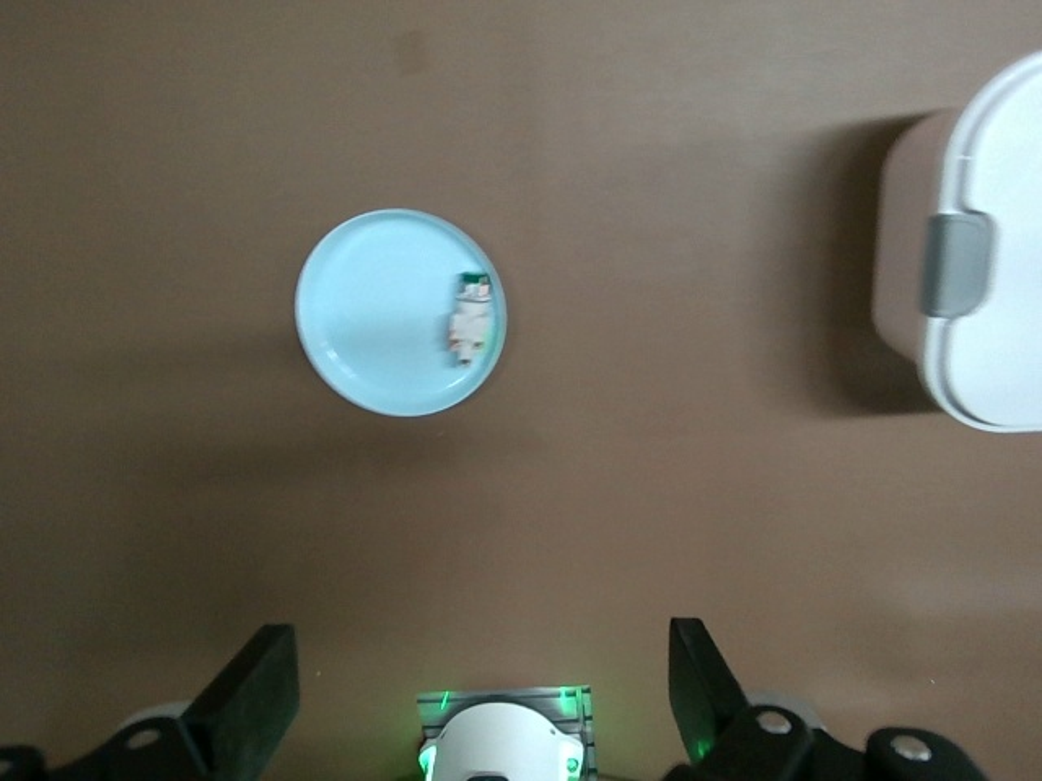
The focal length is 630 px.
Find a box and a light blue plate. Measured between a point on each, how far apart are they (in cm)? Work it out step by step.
Box: pixel (982, 262), depth ≈ 39.3 cm
Light blue plate: pixel (378, 337), depth ≈ 57.9 cm
Gap in the image plane ≈ 42.4 cm
Depth gap = 57.9 − 39.3 = 18.6 cm
Straight-line distance = √(gap in the image plane² + depth gap²) = √(42.4² + 18.6²) = 46.3 cm
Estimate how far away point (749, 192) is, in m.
0.531
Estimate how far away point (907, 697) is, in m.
0.684
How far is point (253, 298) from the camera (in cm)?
57.5
